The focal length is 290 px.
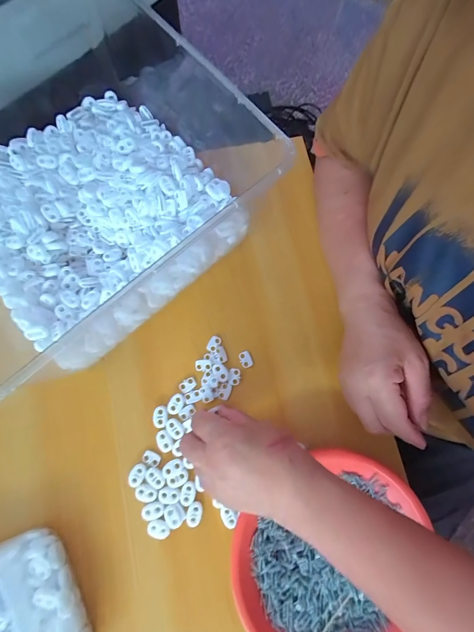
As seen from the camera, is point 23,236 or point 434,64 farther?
point 23,236

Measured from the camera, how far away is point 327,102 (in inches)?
42.76

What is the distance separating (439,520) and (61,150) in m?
0.649

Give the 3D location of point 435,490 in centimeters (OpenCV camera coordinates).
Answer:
(25.5, 22.4, 37.7)

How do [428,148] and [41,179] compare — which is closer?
[428,148]

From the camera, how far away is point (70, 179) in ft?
1.122

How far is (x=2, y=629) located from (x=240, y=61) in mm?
1527

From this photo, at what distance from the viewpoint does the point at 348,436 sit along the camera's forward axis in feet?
1.041

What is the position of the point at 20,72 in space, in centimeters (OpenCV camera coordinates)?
(-46.6, -52.4, 63.1)

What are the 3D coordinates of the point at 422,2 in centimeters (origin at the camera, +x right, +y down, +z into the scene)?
(12.3, -20.8, 19.4)

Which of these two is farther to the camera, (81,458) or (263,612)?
(81,458)

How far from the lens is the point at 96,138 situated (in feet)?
1.152

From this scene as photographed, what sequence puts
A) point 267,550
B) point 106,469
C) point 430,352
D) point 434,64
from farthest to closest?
point 106,469
point 267,550
point 430,352
point 434,64

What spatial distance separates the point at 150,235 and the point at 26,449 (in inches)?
10.98

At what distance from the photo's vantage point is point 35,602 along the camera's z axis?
265 millimetres

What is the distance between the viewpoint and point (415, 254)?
23.5 cm

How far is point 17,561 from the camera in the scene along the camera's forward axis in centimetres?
27.1

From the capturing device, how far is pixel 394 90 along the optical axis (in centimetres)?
23.2

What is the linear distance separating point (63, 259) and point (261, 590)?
0.400 m

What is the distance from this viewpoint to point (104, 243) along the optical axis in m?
0.346

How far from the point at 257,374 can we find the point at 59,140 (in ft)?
1.190

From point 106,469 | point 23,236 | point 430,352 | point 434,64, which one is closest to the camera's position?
point 434,64

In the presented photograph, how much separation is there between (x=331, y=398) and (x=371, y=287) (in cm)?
13.1
